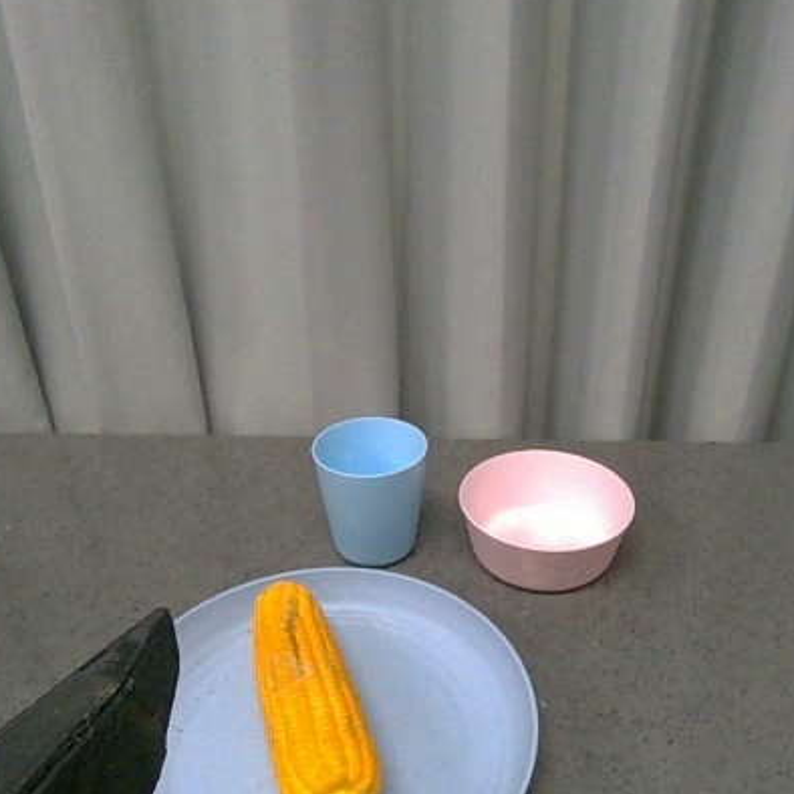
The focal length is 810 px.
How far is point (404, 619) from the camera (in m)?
0.49
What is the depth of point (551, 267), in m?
0.68
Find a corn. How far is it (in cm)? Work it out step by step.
Location: (319, 740)
Opposite edges: (264, 721), (358, 697)
Size in the image = √((358 - 264)² + (721 - 697)²) = 97 px
Actual size ≈ 4.7 cm
Depth = focal length · actual size / size in the image = 810 · 4.7 / 97 = 39.2 cm
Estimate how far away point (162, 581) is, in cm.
55.2
